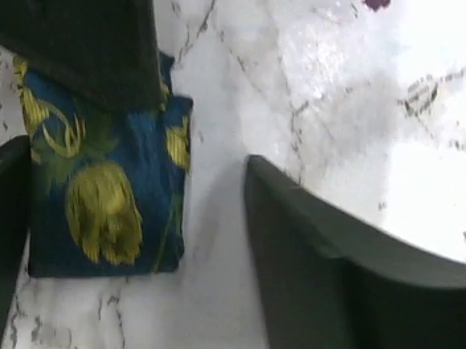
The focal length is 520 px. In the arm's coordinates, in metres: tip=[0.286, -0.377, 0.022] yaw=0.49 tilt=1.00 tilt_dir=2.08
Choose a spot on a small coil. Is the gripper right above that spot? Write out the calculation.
Small coil: at (106, 184)
Where the gripper would land: (136, 169)
Gap right in the picture ≈ -0.005 m
Gap up in the picture ≈ -0.003 m
Picture right, in the arm's axes = (cos(yaw), sin(yaw)) = (cos(0.49), sin(0.49)) = (0.882, 0.471)
Picture up, in the arm's axes = (-sin(yaw), cos(yaw)) = (-0.471, 0.882)
Move = gap right × picture right + gap up × picture up = -0.005 × (0.882, 0.471) + (-0.003) × (-0.471, 0.882) = (-0.003, -0.005) m
Target = tip + move = (0.286, -0.377) + (-0.003, -0.005) = (0.283, -0.382) m
Distance to move = √((-0.003)² + (-0.005)²) = 0.006 m
Lined up (within 0.02 m)? 0.006 < 0.02, so yes
